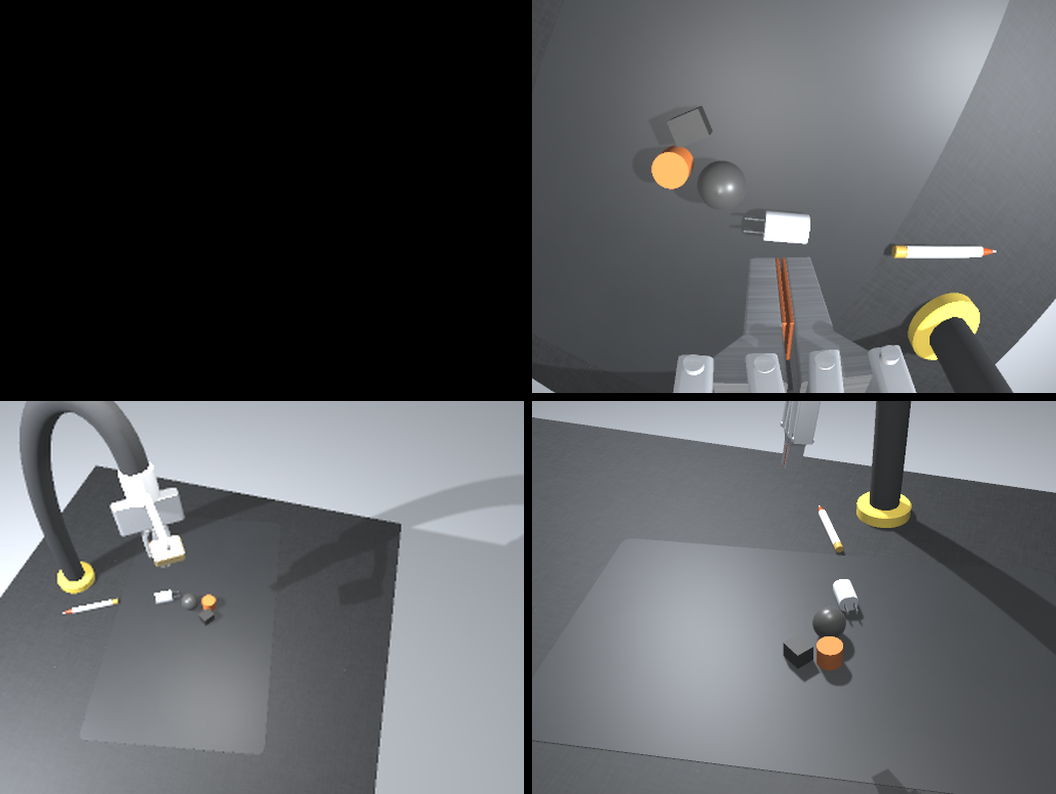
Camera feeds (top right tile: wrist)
<question>I'm trying to figure out how much farther back the marker at (939,252) is than the ball at (722,185). Any idea? No need to be exact. Tell me briefly.</question>
<answer>The gap is 3 inches.</answer>
<question>Is the point at (535,339) more than 9 inches from where the picture was taken?</question>
<answer>yes</answer>
<question>Give me the range from the camera to the point at (911,183). No need to be exact. Tell me briefly.</question>
<answer>Around 14 inches.</answer>
<question>If I'm looking through this camera, how far away is the block at (690,126)? No need to be exact. Tell me briefly.</question>
<answer>Roughly 12 inches.</answer>
